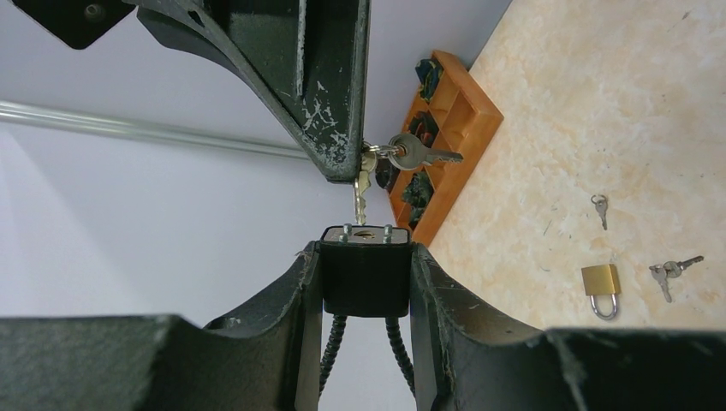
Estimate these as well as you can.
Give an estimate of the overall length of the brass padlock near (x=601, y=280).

About 2.3 inches.

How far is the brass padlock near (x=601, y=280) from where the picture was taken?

The depth is 15.5 inches.

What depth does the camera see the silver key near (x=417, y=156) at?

I'd estimate 5.7 inches.

